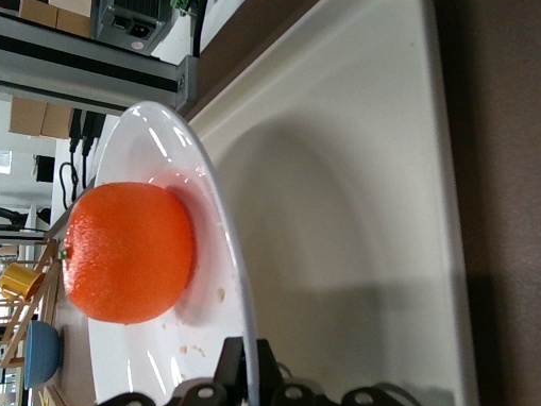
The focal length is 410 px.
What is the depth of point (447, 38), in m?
0.136
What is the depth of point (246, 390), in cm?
13.7
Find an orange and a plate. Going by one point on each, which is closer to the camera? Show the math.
Orange: pixel (130, 241), depth ≈ 19.1 cm
Plate: pixel (165, 351), depth ≈ 24.5 cm
Depths: 19.1 < 24.5
Closer: orange
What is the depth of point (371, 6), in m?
0.164
